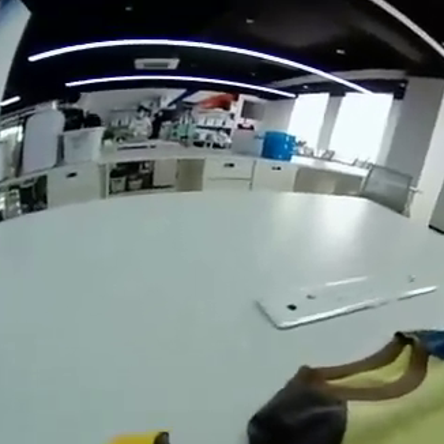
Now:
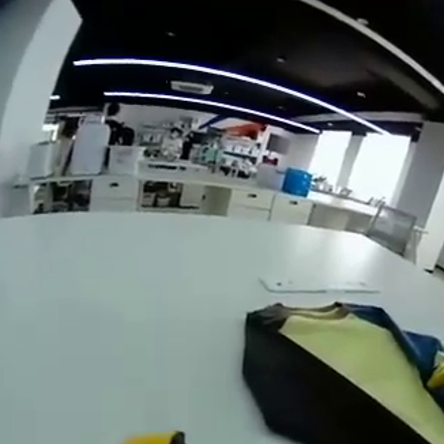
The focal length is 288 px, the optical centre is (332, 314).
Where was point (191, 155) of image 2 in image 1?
[161, 134]
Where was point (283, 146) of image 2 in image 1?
[259, 112]
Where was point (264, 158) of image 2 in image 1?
[239, 126]
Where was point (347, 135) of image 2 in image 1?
[325, 97]
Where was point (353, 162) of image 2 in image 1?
[333, 124]
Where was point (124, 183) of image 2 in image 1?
[83, 170]
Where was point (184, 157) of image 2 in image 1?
[154, 136]
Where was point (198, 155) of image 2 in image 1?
[169, 133]
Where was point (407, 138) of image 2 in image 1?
[390, 96]
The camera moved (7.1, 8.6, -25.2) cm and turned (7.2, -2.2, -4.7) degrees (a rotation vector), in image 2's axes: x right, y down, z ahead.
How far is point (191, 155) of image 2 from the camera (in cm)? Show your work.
In image 1: (161, 134)
Lens distortion: too large to triangulate
Depth ≈ 459.8 cm
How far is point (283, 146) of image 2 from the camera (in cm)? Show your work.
In image 1: (259, 112)
Lens distortion: too large to triangulate
Depth ≈ 491.9 cm
